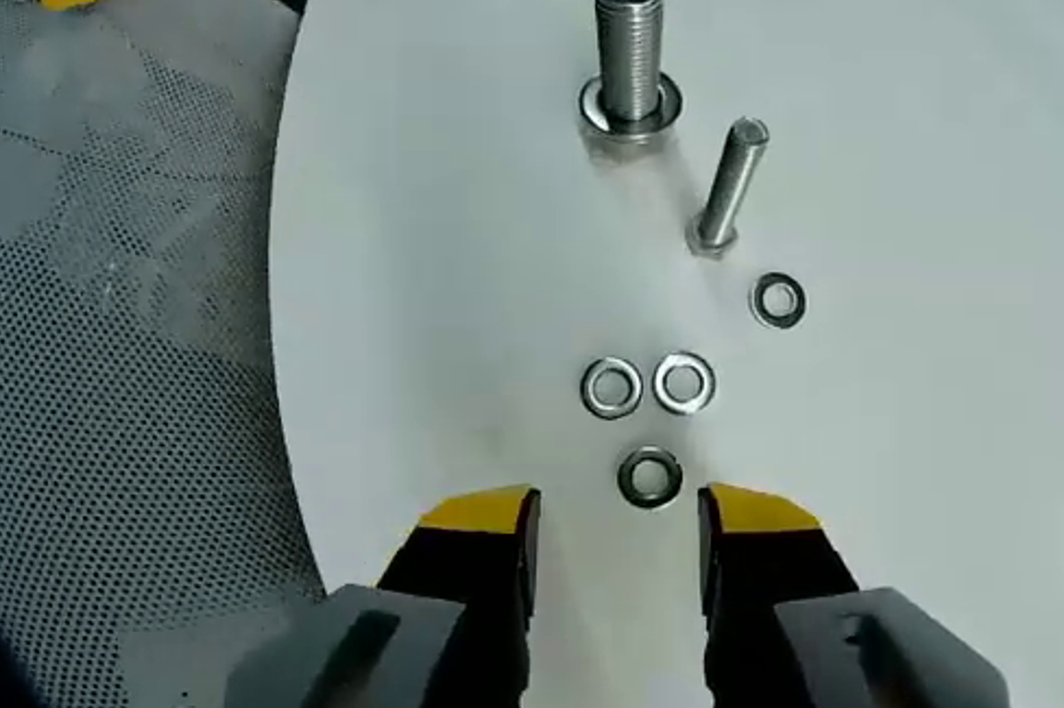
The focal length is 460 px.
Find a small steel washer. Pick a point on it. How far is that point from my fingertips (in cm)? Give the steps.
Where the fingertips would meet: at (636, 477), depth ≈ 12.8 cm
Small steel washer: at (607, 410), depth ≈ 14.1 cm
Forward = object depth - fingertip depth = 14.1 - 12.8 = 1.3 cm
Right of the fingertips ≈ -0.8 cm
Down from the fingertips ≈ -1.7 cm
Distance = sqrt(forward^2 + right^2 + down^2) = sqrt(1.3^2 + (-0.8)^2 + (-1.7)^2) = 2.3 cm
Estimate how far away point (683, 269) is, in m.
0.154
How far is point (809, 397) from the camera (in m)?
0.137
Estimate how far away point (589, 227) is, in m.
0.161
